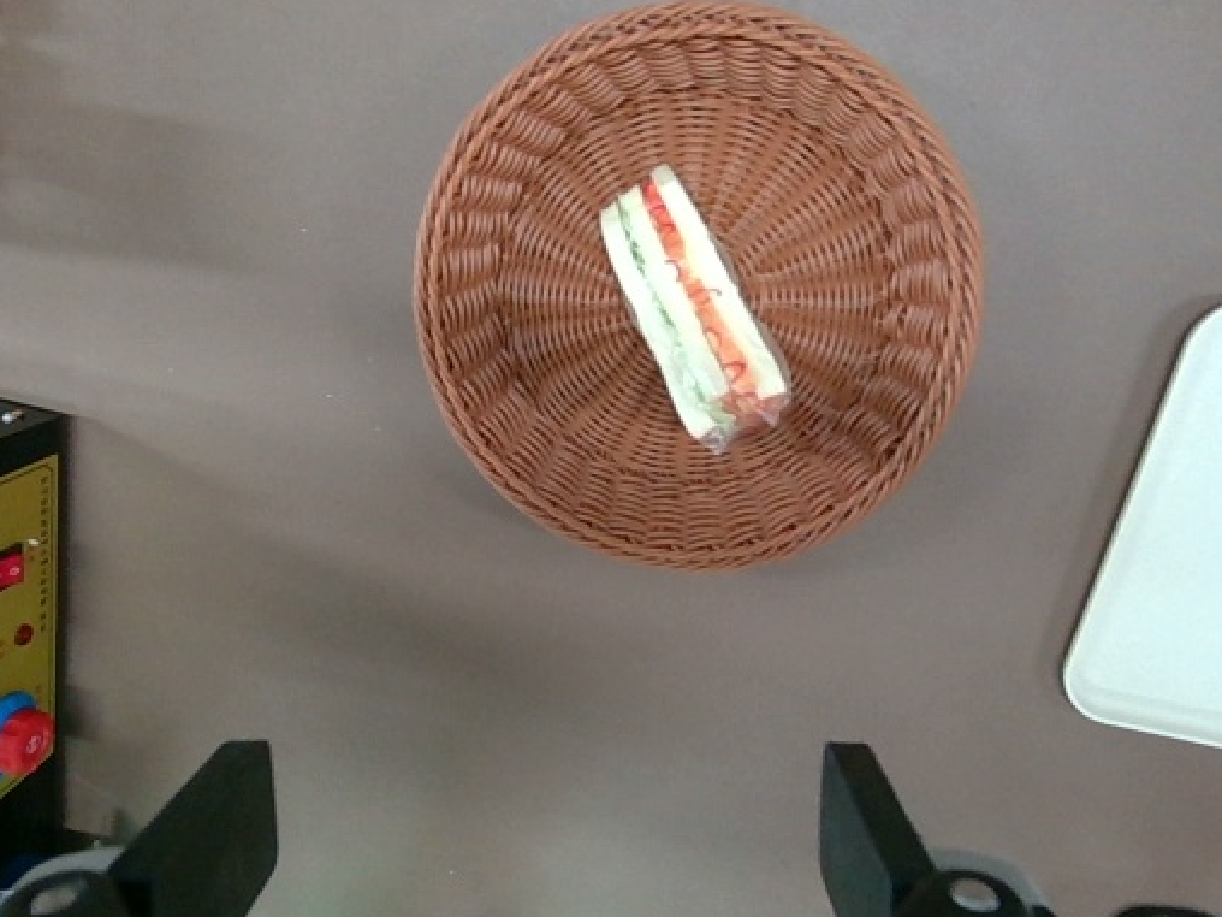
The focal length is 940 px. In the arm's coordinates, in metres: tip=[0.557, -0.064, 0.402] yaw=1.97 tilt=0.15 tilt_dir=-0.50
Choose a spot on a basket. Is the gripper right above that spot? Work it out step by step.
Basket: pixel (501, 386)
Going straight down, the gripper lands at: (682, 369)
Offset right in the image ~ -0.104 m
Offset up in the image ~ -0.007 m
Image right, in the arm's axes = (cos(yaw), sin(yaw)) = (cos(1.97), sin(1.97)) = (-0.389, 0.921)
Image up, in the arm's axes = (-sin(yaw), cos(yaw)) = (-0.921, -0.389)
Move = offset right * image right + offset up * image up = -0.104 * (-0.389, 0.921) + (-0.007) * (-0.921, -0.389) = (0.047, -0.093) m
Target = tip + move = (0.557, -0.064) + (0.047, -0.093) = (0.604, -0.157) m
Length of the move = sqrt(0.047**2 + (-0.093)**2) = 0.104 m
Lined up (within 0.02 m)? 0.104 >= 0.02, so no
